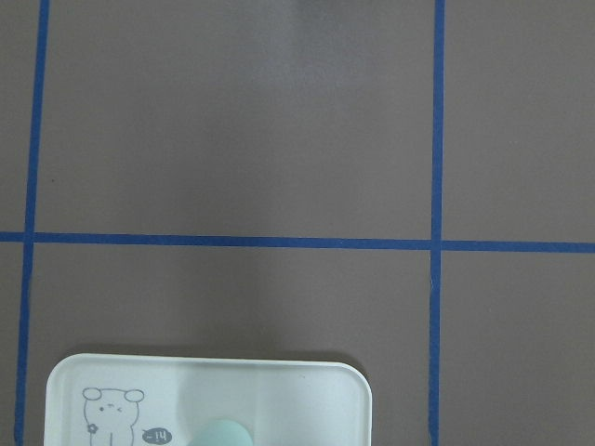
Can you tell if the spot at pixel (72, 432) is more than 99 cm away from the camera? no
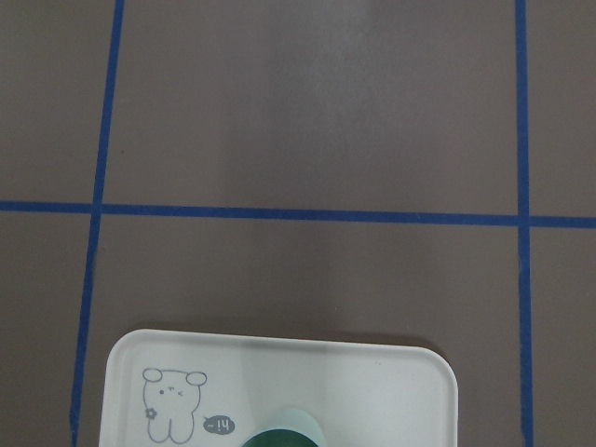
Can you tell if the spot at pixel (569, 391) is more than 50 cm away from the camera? no
